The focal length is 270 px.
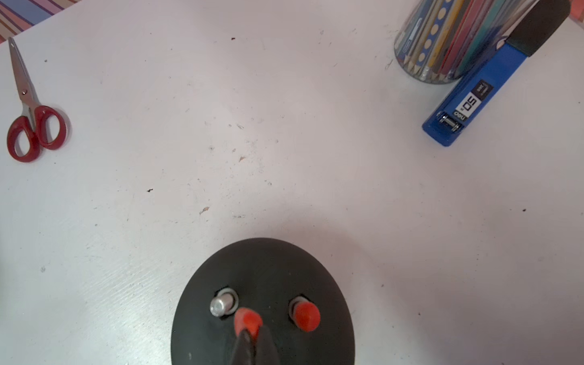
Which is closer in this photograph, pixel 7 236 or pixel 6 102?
pixel 7 236

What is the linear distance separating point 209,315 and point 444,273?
22.6 centimetres

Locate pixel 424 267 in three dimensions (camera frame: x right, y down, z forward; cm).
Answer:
(12.1, 7.5, 27.0)

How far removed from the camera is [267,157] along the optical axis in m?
0.291

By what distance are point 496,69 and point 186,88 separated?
1.045ft

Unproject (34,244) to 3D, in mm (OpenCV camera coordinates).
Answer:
(-262, 58, 241)

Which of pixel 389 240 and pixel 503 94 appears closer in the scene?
pixel 389 240

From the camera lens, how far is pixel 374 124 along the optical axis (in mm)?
312

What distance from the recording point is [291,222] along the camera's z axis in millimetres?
272

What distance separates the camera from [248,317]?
103 mm

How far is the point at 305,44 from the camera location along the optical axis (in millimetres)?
339

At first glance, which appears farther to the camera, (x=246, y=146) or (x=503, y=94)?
(x=503, y=94)

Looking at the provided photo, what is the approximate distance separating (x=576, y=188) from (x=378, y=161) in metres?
0.191

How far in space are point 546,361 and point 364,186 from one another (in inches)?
7.82

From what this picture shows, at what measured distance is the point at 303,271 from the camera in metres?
0.165

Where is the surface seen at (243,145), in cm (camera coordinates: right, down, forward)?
(-5.5, -3.8, 29.2)

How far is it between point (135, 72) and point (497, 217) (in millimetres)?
420

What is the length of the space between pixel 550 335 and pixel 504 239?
79mm

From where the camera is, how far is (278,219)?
10.68 inches

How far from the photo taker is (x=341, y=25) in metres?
0.351

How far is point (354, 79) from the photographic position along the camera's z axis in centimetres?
32.8
